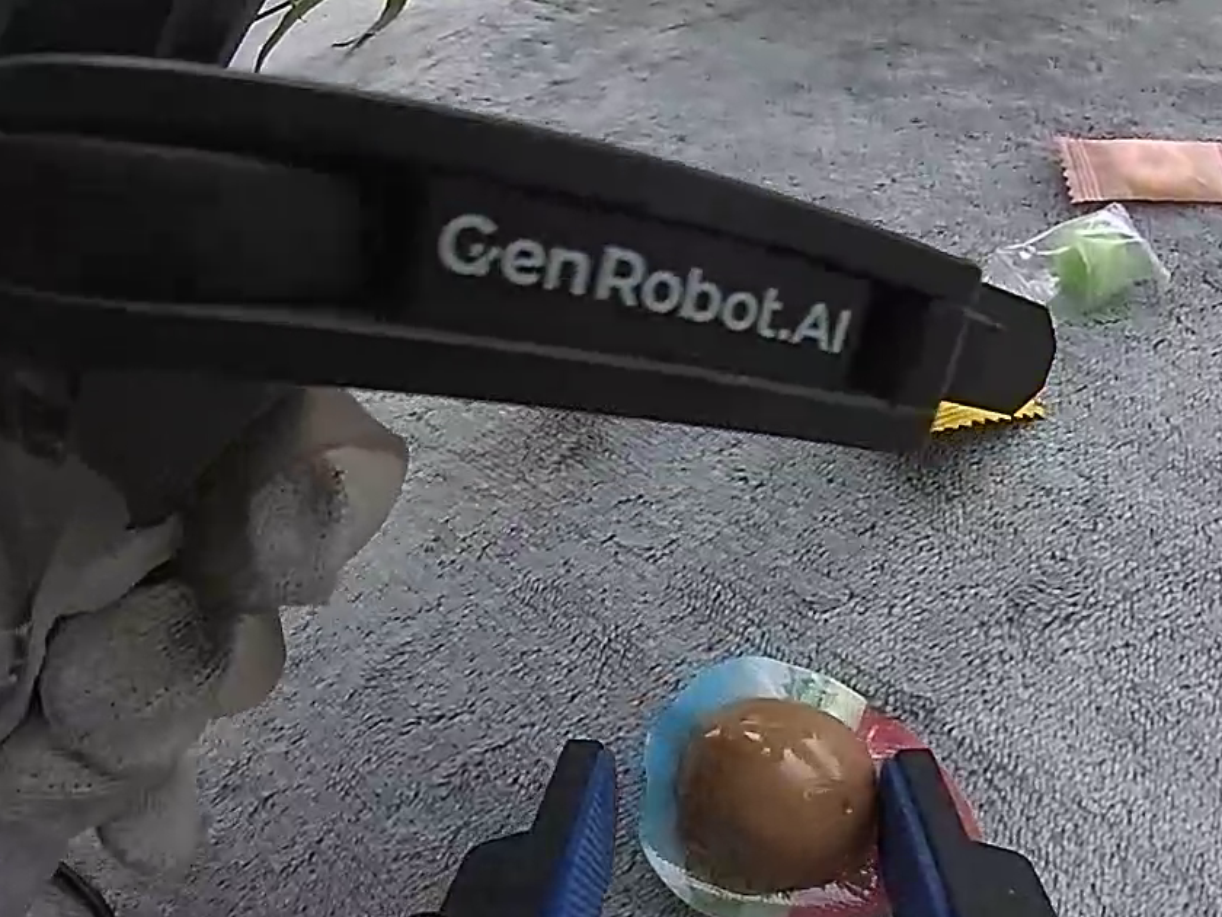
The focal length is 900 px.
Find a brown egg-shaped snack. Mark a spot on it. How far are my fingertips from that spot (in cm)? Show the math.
Where the fingertips would meet: at (743, 792), depth ≈ 12.9 cm
Brown egg-shaped snack: at (776, 791), depth ≈ 11.7 cm
Ahead = object depth - fingertip depth = 11.7 - 12.9 = -1.2 cm
Right of the fingertips ≈ 0.4 cm
Down from the fingertips ≈ -0.4 cm
Straight-line distance = sqrt(ahead^2 + right^2 + down^2) = sqrt((-1.2)^2 + 0.4^2 + (-0.4)^2) = 1.3 cm
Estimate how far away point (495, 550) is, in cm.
16.9
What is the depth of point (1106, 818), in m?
0.118
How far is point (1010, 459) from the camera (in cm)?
15.2
